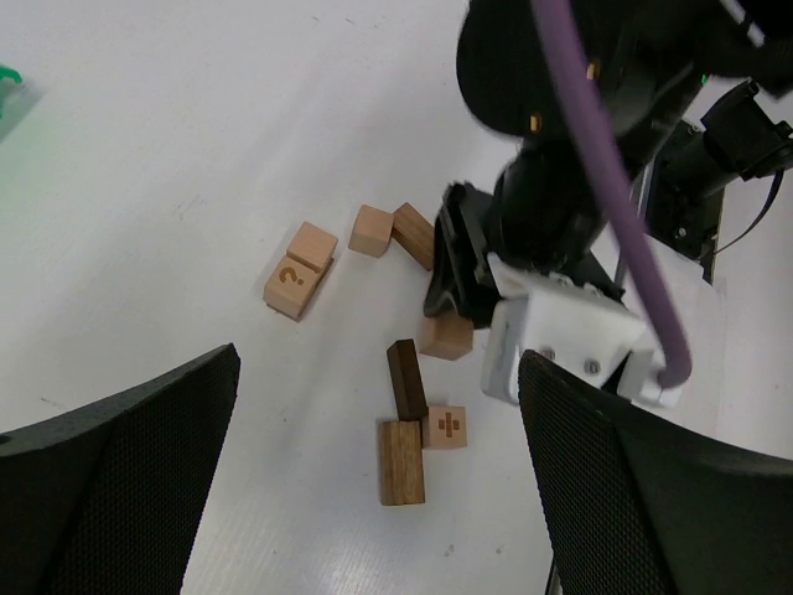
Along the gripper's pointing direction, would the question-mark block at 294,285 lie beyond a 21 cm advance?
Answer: Nope.
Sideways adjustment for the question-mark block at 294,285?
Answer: 69 mm left.
